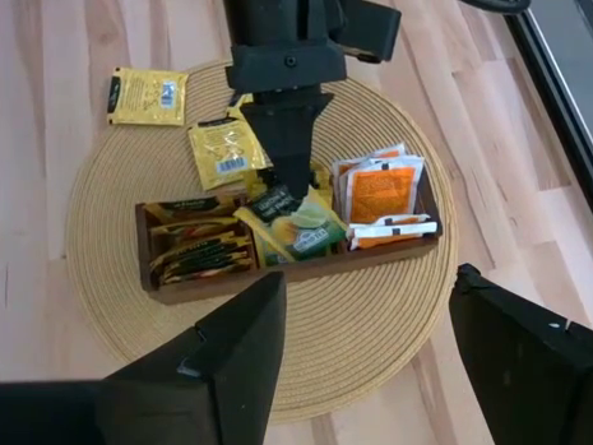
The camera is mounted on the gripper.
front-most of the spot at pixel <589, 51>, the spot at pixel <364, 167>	The spot at pixel <364, 167>.
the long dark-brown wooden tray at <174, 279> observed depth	33 centimeters.
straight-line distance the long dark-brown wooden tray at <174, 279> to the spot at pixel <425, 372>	23 centimeters.
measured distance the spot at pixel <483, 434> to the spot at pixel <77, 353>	35 centimeters.
